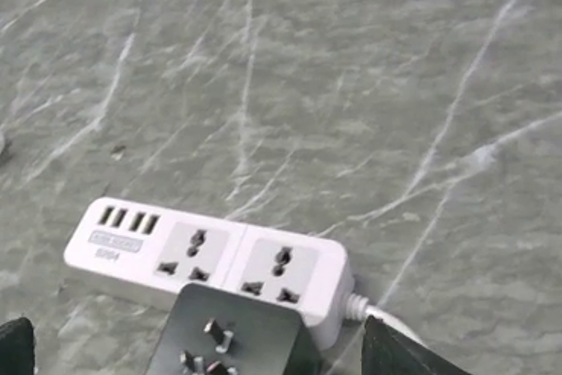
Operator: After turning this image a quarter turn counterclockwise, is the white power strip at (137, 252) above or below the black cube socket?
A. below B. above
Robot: A. below
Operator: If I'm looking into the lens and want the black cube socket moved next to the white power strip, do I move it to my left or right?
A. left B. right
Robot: B. right
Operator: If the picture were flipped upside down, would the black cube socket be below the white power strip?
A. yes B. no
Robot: B. no
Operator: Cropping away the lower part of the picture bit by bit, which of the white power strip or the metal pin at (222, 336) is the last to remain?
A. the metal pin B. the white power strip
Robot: B. the white power strip
